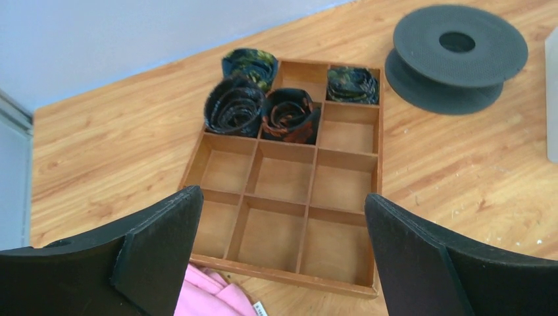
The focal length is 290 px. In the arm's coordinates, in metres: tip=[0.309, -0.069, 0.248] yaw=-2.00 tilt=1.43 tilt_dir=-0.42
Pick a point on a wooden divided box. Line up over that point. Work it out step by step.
Wooden divided box: at (283, 232)
Spot straight below the gripper: (301, 272)
Offset right in the picture ≈ -0.025 m
Offset up in the picture ≈ 0.058 m
Picture right, in the arm's axes = (cos(yaw), sin(yaw)) = (cos(-2.00), sin(-2.00)) = (-0.416, -0.909)
Picture up, in the arm's axes = (-sin(yaw), cos(yaw)) = (0.909, -0.416)
Move = offset right · picture right + offset up · picture up = -0.025 · (-0.416, -0.909) + 0.058 · (0.909, -0.416) = (0.063, -0.001) m
Target = tip + move = (0.309, -0.069) + (0.063, -0.001) = (0.372, -0.070) m
Length of the move = √(0.063² + (-0.001)²) = 0.063 m
Lined up to begin with (within 0.02 m)? 0.063 ≥ 0.02, so no
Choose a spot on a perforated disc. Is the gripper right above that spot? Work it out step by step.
Perforated disc: at (438, 98)
Spot straight below the gripper: (301, 272)
Offset right in the picture ≈ 0.232 m
Offset up in the picture ≈ 0.280 m
Picture right, in the arm's axes = (cos(yaw), sin(yaw)) = (cos(-2.00), sin(-2.00)) = (-0.416, -0.909)
Picture up, in the arm's axes = (-sin(yaw), cos(yaw)) = (0.909, -0.416)
Move = offset right · picture right + offset up · picture up = 0.232 · (-0.416, -0.909) + 0.280 · (0.909, -0.416) = (0.158, -0.327) m
Target = tip + move = (0.309, -0.069) + (0.158, -0.327) = (0.467, -0.396) m
Length of the move = √(0.158² + (-0.327)²) = 0.363 m
Lined up (within 0.02 m)? 0.363 ≥ 0.02, so no
